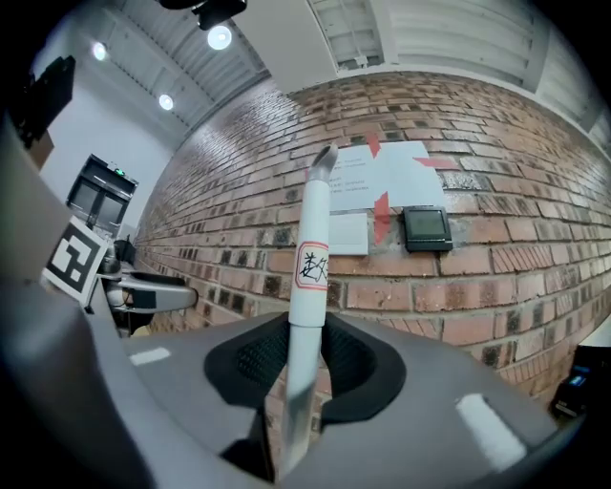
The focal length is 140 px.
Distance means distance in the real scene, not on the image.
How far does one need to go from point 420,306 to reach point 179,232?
41.02 inches

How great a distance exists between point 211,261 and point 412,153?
684 millimetres

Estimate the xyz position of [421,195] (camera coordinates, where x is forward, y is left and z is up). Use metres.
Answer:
(0.249, -0.238, 0.099)

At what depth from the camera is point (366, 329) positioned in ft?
0.244

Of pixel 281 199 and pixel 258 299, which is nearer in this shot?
pixel 258 299

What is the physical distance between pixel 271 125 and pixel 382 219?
731mm

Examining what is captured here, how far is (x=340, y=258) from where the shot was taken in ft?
0.919

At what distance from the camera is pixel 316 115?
493 mm

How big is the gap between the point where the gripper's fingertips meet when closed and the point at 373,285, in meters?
0.185

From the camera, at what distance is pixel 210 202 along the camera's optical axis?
1.923 feet

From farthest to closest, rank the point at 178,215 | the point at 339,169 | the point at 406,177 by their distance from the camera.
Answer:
the point at 178,215
the point at 339,169
the point at 406,177

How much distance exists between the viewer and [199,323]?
389 millimetres

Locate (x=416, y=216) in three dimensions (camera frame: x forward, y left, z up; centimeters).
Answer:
(23.2, -20.5, 4.9)

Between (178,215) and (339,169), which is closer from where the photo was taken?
(339,169)

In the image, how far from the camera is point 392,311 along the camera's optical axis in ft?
0.699

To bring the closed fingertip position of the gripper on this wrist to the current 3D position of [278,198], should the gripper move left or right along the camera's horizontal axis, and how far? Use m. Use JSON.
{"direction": "left", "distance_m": 0.077}

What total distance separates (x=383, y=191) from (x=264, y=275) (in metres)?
0.334

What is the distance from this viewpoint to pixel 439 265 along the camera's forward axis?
0.663 feet

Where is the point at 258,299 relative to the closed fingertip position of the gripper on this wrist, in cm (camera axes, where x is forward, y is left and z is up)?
(21.9, 11.2, -8.4)

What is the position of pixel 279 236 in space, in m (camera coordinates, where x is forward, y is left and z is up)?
(0.359, 0.071, 0.016)

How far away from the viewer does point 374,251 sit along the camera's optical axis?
10.15 inches

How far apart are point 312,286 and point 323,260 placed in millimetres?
19

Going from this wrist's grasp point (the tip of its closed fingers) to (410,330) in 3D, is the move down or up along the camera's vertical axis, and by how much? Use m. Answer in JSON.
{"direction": "down", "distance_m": 0.095}

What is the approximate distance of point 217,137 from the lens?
3.415 feet

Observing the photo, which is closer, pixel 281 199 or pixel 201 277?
pixel 281 199

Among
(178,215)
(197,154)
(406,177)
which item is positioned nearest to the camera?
(406,177)

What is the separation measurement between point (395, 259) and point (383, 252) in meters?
0.026
